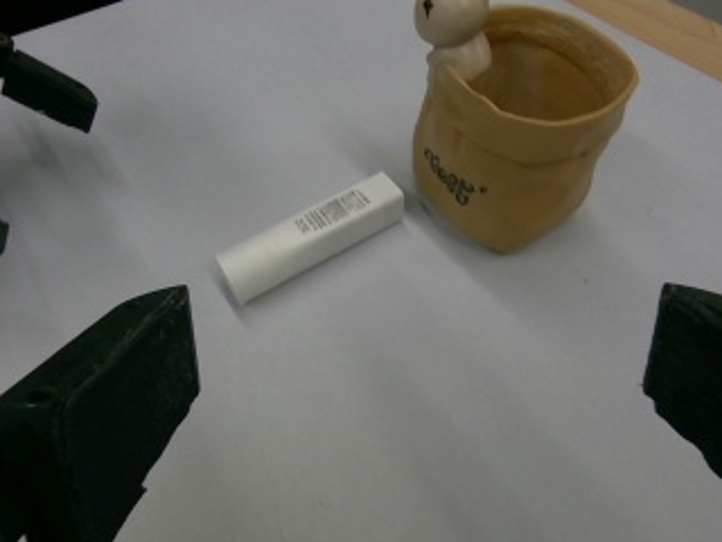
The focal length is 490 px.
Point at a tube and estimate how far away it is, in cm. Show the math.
Position in the image: (310, 235)
Endpoints: (227, 281), (399, 192)
Span in the image = √((399 − 227)² + (281 − 192)²) = 194 px
Actual span ≈ 8.6 cm
Distance from the camera = focal length × actual span ÷ span in the image = 490 × 8.6 ÷ 194 = 21.7 cm
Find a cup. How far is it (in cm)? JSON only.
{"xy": [520, 141], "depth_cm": 17.5}
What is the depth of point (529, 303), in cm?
21.5
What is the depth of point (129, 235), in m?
0.244
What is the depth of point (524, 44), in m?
0.213
